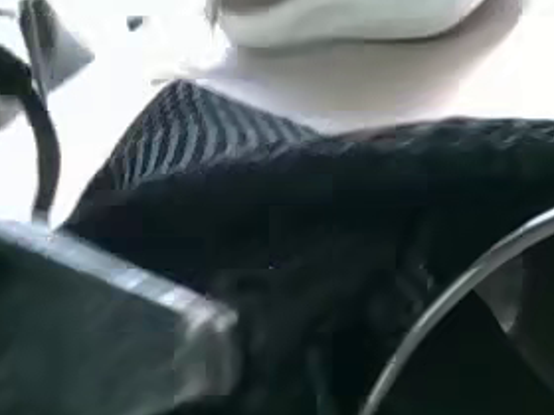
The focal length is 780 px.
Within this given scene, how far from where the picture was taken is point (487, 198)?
7.2 centimetres

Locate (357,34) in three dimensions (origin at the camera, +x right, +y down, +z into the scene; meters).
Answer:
(0.045, -0.098, 0.449)

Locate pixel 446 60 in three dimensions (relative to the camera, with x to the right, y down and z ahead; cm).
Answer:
(8.3, -7.3, 39.1)

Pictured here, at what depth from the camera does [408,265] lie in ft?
0.234

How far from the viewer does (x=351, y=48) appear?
1.470 feet

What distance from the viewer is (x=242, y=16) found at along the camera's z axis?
1.624 feet

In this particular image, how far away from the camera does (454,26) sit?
0.407 meters

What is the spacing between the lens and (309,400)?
0.063m

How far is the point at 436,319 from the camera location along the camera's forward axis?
0.066 meters

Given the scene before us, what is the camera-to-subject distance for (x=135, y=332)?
0.184 ft

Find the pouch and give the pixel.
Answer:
[289,218]
